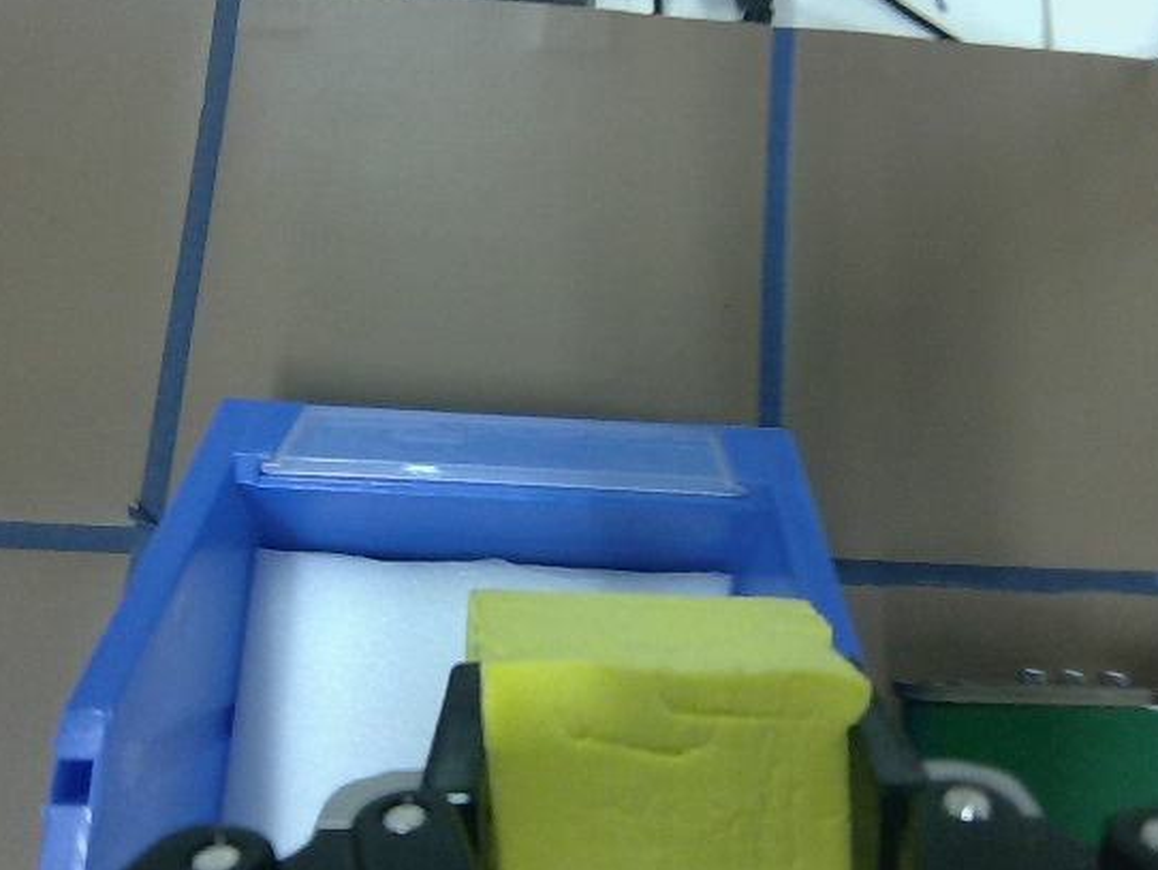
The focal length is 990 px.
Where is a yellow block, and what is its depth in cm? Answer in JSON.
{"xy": [667, 729], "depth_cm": 13.0}
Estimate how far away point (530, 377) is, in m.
0.420
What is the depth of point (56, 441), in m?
0.399
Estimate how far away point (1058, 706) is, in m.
0.336
